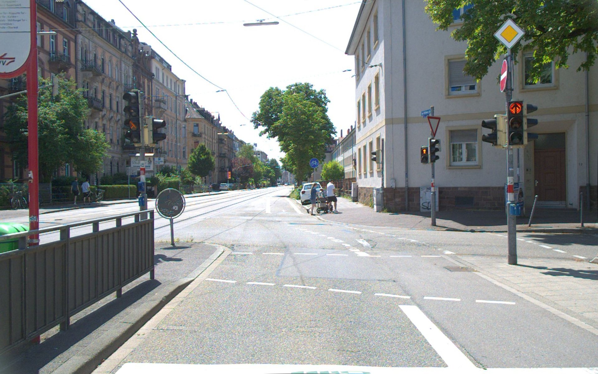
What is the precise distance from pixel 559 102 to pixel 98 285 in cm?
2011

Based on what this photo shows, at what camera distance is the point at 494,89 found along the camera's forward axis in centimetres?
2162

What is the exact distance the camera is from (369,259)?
1051 centimetres

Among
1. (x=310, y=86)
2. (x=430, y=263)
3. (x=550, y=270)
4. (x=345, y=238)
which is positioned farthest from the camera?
(x=310, y=86)

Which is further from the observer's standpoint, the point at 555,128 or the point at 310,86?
the point at 310,86

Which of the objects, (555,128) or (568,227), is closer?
(568,227)

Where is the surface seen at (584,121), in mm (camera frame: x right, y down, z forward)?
(11204, -2380, 20103)

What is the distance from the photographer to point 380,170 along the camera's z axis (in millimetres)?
24695

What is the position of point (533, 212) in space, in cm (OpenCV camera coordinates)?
(913, 109, 2000)

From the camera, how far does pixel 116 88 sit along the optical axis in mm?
60828

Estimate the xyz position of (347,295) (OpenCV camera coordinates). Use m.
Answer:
(0.60, 1.49, 7.05)

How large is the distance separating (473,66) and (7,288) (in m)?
15.3

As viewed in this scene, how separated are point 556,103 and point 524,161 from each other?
8.28 ft

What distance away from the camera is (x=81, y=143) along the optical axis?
3648 centimetres

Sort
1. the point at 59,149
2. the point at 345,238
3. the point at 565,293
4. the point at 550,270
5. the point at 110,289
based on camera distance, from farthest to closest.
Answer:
the point at 59,149, the point at 345,238, the point at 550,270, the point at 565,293, the point at 110,289

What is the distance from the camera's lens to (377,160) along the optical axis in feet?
76.8

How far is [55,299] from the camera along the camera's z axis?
4.53m

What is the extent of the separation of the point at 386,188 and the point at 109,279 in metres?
18.5

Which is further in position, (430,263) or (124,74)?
(124,74)

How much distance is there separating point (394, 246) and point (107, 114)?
174 ft

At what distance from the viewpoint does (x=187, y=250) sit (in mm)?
11019

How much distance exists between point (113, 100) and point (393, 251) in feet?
181

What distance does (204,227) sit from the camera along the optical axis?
57.3 ft
